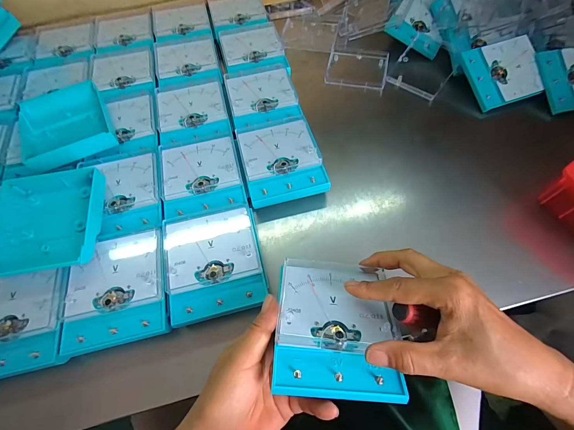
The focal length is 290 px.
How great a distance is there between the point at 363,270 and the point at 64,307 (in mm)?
299

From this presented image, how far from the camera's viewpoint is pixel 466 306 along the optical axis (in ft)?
0.659

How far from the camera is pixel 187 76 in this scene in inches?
18.01

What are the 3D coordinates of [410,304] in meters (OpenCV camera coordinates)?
(0.094, 0.068, 0.221)

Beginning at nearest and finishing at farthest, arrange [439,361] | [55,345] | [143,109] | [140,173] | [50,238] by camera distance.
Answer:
[439,361] < [55,345] < [50,238] < [140,173] < [143,109]

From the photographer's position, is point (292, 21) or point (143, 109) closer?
point (143, 109)

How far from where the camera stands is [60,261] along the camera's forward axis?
30.9 centimetres

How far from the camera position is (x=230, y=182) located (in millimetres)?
358

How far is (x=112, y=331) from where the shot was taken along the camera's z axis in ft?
0.916

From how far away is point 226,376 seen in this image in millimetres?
214

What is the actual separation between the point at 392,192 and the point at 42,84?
55.8 cm

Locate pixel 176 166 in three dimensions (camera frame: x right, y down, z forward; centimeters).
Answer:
(-14.1, -6.2, 37.0)

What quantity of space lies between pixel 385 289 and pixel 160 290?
0.217 meters

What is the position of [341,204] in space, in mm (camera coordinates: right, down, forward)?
(70, -14, 373)

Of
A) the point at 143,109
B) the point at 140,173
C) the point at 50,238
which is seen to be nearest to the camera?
the point at 50,238

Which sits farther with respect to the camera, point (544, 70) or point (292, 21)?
point (292, 21)

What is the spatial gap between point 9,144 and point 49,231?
17.4cm

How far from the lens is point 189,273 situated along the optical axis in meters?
0.303

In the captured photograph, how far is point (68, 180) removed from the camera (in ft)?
1.133

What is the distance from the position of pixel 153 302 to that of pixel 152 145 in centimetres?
21.2

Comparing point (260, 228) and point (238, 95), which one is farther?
point (238, 95)

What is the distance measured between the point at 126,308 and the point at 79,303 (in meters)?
0.048

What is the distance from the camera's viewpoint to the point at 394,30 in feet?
1.590
